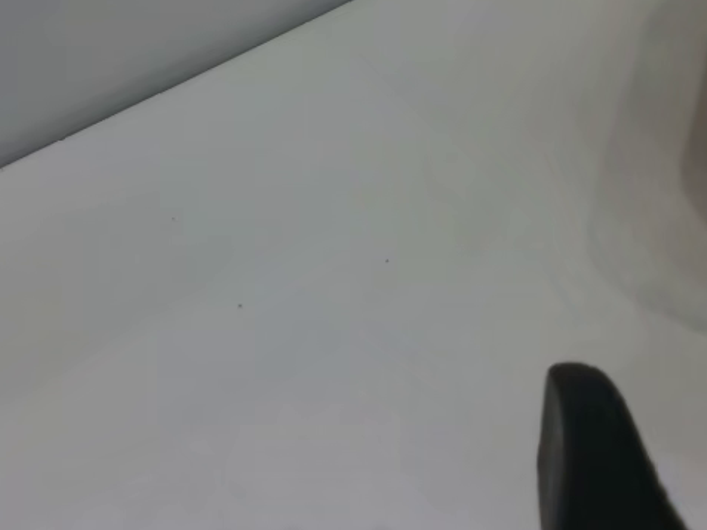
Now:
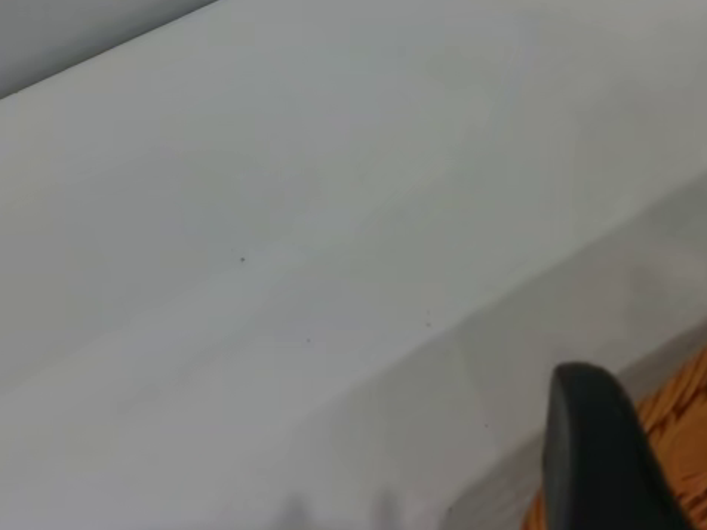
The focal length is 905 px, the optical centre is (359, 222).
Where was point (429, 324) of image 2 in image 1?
[417, 360]
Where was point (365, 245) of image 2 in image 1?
[357, 286]
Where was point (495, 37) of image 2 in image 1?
[478, 90]
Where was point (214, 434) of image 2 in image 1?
[217, 467]
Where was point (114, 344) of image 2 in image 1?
[124, 383]
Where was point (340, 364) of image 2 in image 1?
[334, 399]
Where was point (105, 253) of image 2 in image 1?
[115, 298]
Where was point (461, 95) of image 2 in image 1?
[446, 144]
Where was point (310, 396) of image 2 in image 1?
[307, 429]
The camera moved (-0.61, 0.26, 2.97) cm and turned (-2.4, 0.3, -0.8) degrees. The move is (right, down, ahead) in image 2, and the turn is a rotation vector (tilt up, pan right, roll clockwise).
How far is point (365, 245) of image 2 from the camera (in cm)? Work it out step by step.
Same point in image 1: (357, 286)
Lens distortion: small
Corrected for the turn = (357, 286) rotated by (2.4, -0.3, 0.8) degrees = (352, 248)
Shift in x = 352 - 365 = -13 px
Pixels from centre = 352 - 359 = -7 px
Depth = (focal length * move right - pixels from centre * move ahead) / shift = (905 * (-0.61) - (-7) * 2.97) / (-13) = (-552.05 - (-20.79)) / (-13) = -531.26 / (-13) = 40.9 cm
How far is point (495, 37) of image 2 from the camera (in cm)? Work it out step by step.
Same point in image 1: (478, 90)
Lens distortion: small
Corrected for the turn = (478, 90) rotated by (2.4, -0.3, 0.8) degrees = (476, 53)
Shift in x = 476 - 495 = -19 px
Pixels from centre = 476 - 359 = 117 px
Depth = (focal length * move right - pixels from centre * move ahead) / shift = (905 * (-0.61) - 117 * 2.97) / (-19) = (-552.05 - 347.49) / (-19) = -899.54 / (-19) = 47.3 cm
